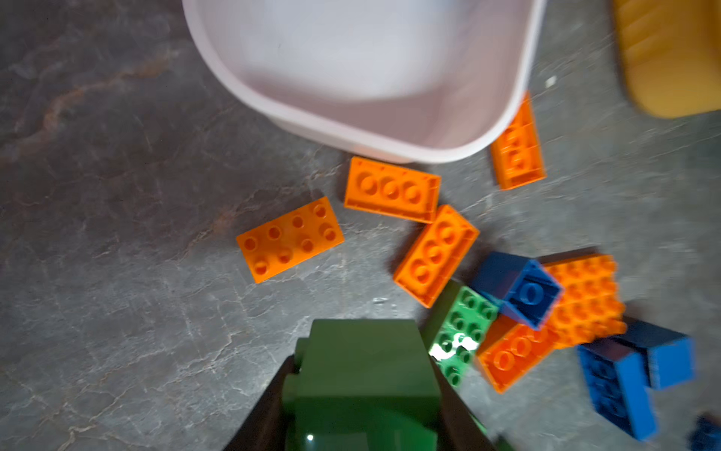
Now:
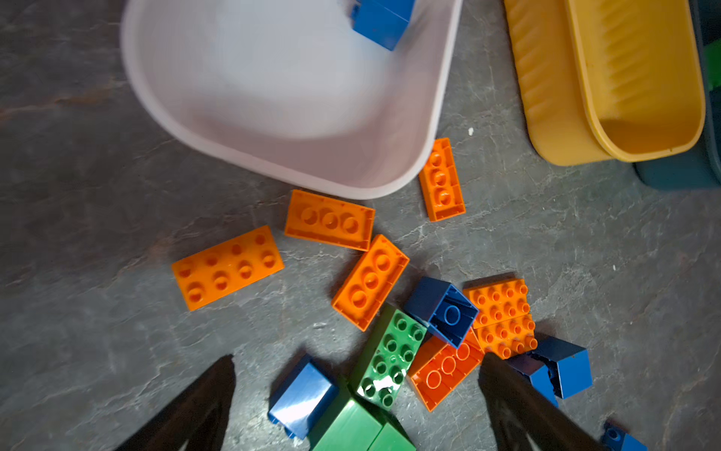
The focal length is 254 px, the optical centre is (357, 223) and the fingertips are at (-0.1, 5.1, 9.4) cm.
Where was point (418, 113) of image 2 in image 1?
[500, 64]
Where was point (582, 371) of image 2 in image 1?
[680, 361]
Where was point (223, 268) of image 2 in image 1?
[286, 241]
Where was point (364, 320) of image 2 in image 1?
[427, 296]
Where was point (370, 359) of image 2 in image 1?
[435, 336]
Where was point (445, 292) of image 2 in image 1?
[522, 269]
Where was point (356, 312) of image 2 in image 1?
[419, 287]
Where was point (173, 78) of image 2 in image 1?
[231, 38]
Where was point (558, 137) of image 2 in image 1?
[667, 81]
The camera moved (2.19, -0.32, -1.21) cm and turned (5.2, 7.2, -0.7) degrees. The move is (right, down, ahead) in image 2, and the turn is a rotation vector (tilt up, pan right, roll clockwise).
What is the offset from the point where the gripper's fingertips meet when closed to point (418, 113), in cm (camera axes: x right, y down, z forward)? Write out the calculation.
Same point in image 1: (500, 64)
Lens distortion: small
With the camera's turn undone = (500, 64) rotated by (-5.2, -7.2, 0.7) degrees = (456, 104)
Parallax in x = 456 - 418 = 38 px
Pixels from centre = 456 - 357 = 99 px
Depth = (focal length * move right - pixels from centre * move ahead) / parallax = (254 * 2.19 - 99 * (-1.21)) / 38 = (556.26 - (-119.79)) / 38 = 676.05 / 38 = 17.8 cm
Right of the camera ~ 4.3 cm
Down from the camera ~ -7.2 cm
From the fingertips = (right, down, depth) - fingertips = (4.3, -7.2, 17.8) - (-0.1, 5.1, 9.4) = (4.4, -12.3, 8.4) cm
If I closed now, would that point be between the fingertips? no
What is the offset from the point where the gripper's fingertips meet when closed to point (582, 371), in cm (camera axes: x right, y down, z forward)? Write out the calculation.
Same point in image 1: (680, 361)
Lens distortion: small
With the camera's turn undone = (680, 361) rotated by (-5.2, -7.2, 0.7) degrees = (619, 374)
Parallax in x = 619 - 582 = 37 px
Pixels from centre = 619 - 357 = 262 px
Depth = (focal length * move right - pixels from centre * move ahead) / parallax = (254 * 2.19 - 262 * (-1.21)) / 37 = (556.26 - (-317.02)) / 37 = 873.28 / 37 = 23.6 cm
Right of the camera ~ 21.0 cm
Down from the camera ~ 12.9 cm
From the fingertips = (right, down, depth) - fingertips = (21.0, 12.9, 23.6) - (-0.1, 5.1, 9.4) = (21.1, 7.8, 14.2) cm
If I closed now, would that point be between the fingertips? no
